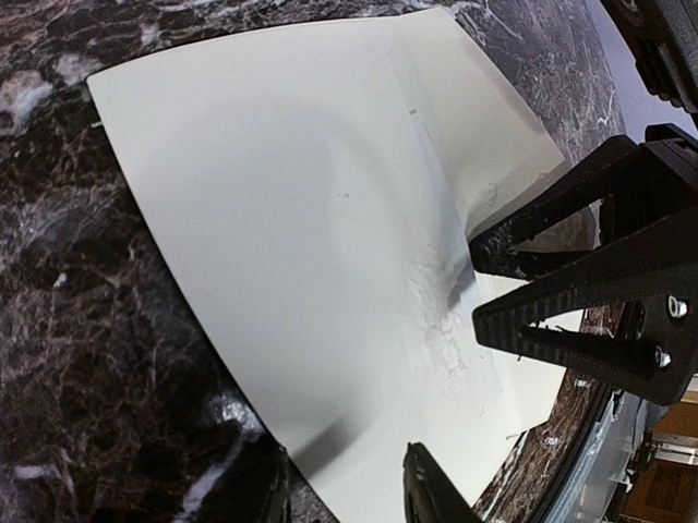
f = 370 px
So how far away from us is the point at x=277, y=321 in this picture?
About 0.093 m from the camera.
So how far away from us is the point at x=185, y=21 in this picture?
About 0.076 m from the camera.
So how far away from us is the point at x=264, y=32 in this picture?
About 0.089 m from the camera.
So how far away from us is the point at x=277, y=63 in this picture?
About 0.092 m from the camera.
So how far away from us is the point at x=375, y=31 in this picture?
About 0.113 m from the camera.
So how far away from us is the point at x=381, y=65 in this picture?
About 0.114 m from the camera.
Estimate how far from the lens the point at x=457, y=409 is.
Around 0.140 m.
